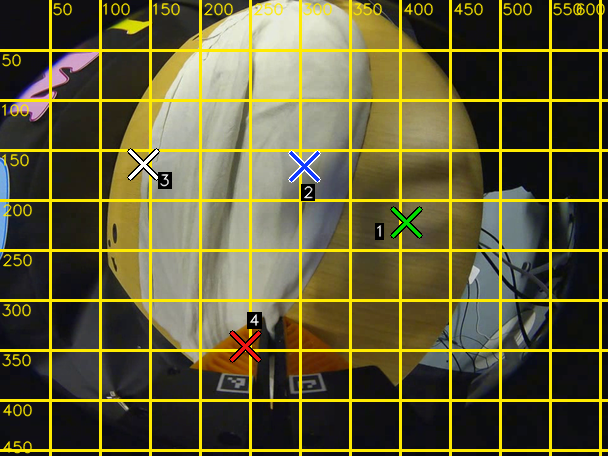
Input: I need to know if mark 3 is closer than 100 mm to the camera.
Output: Nope
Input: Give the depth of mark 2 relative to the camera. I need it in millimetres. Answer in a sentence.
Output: Mark 2 sits 136 mm from the camera.
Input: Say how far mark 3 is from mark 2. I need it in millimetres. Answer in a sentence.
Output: Going straight from mark 3 to mark 2 covers 337 mm.
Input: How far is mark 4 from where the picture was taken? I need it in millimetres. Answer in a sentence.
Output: Judging by eye, mark 4 is 101 mm from the camera.
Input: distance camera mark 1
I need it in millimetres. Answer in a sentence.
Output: Measured from the camera, mark 1 is 113 mm away.
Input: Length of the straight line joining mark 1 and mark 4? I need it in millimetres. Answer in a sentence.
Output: The straight-line distance between mark 1 and mark 4 is 130 mm.
